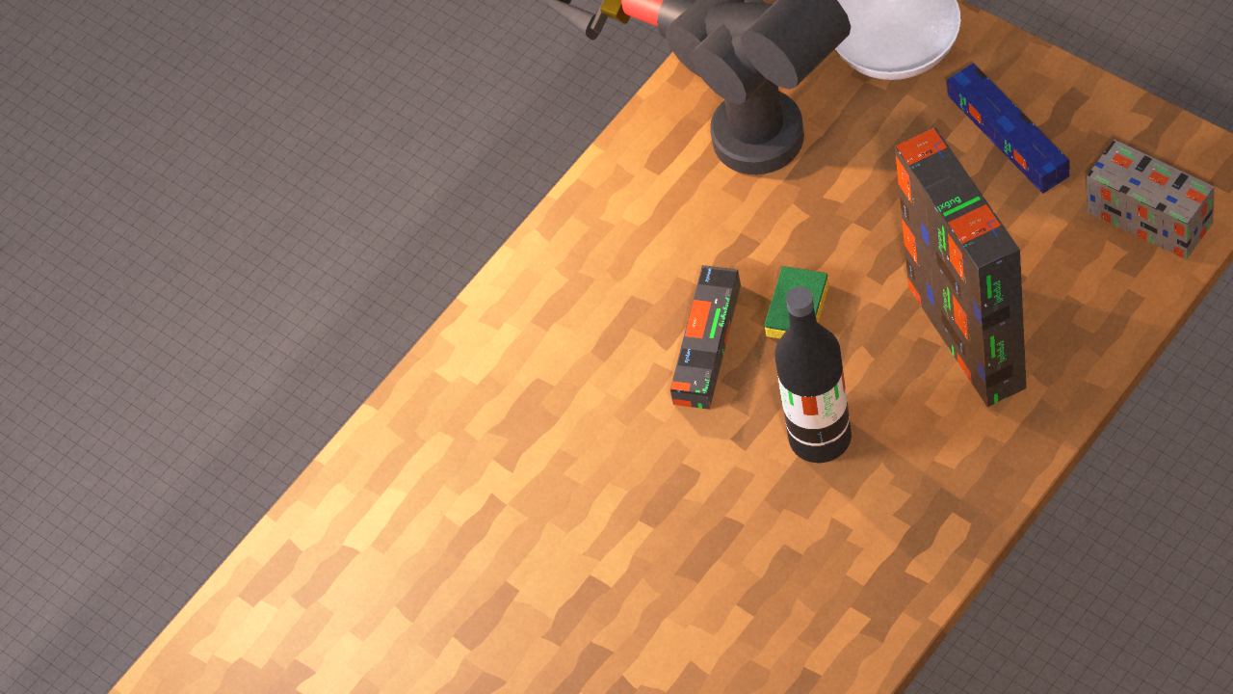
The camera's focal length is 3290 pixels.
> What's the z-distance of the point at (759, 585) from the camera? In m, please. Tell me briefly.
From the lens, the point at (759, 585) is about 3.85 m away.
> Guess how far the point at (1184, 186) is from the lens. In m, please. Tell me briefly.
Measured from the camera, the point at (1184, 186) is 3.98 m away.
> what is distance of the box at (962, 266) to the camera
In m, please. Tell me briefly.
In camera coordinates, the box at (962, 266) has a depth of 3.76 m.
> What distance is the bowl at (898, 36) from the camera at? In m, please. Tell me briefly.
The camera sees the bowl at (898, 36) at a depth of 4.26 m.
